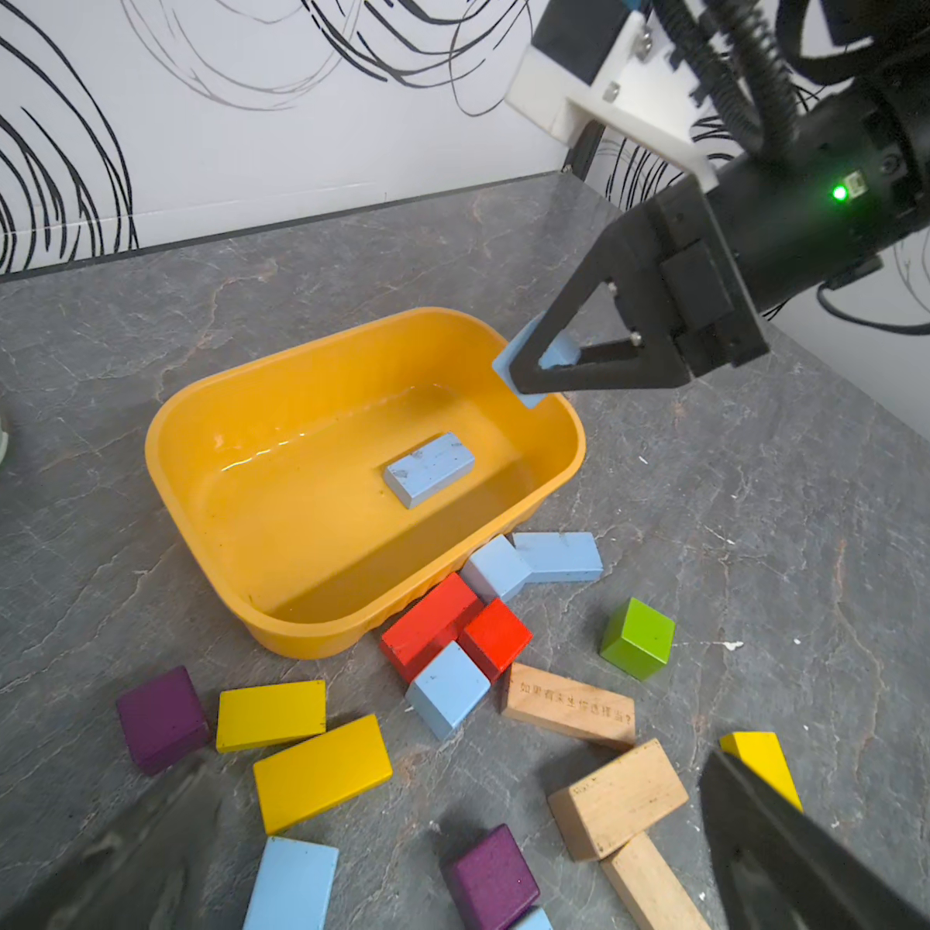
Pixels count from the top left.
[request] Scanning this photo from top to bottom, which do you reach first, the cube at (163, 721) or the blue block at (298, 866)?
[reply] the cube
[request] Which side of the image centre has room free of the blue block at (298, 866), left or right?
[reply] right
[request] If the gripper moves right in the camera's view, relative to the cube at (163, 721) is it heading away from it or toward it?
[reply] away from it
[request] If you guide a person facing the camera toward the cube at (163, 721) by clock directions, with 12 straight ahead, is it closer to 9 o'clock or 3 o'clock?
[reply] 3 o'clock
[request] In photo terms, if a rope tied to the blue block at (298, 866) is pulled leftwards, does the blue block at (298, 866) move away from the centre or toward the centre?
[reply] away from the centre
